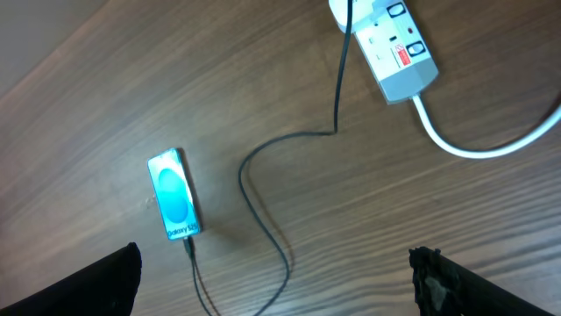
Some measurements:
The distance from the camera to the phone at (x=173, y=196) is 0.478 metres.
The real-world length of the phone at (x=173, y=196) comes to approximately 0.147 metres.
